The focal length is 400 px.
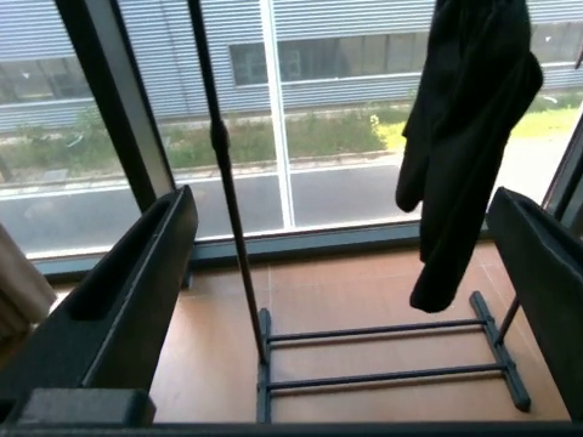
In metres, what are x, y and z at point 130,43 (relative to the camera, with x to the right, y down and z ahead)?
(-0.383, -0.420, 0.972)

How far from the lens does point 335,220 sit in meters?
1.374

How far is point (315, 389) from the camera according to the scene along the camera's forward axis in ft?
2.981

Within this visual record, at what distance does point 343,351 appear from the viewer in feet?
3.231

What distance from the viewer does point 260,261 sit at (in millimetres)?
1249

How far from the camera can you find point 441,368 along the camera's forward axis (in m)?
0.936

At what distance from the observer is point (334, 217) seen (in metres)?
1.366

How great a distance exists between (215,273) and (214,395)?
15.32 inches

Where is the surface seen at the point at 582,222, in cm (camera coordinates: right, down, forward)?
(91.7, 1.4, 118.2)

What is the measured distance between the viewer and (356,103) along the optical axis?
108.7 cm

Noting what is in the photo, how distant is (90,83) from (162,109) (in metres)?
0.195

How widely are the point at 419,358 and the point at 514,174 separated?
0.716 metres

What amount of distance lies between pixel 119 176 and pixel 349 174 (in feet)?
2.286

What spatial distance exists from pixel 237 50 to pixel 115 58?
27.7cm

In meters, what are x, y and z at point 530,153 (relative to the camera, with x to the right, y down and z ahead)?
(0.763, -0.208, 1.213)

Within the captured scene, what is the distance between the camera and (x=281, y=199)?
129.6 centimetres

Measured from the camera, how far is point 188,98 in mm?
1065

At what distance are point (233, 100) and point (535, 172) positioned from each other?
3.268ft
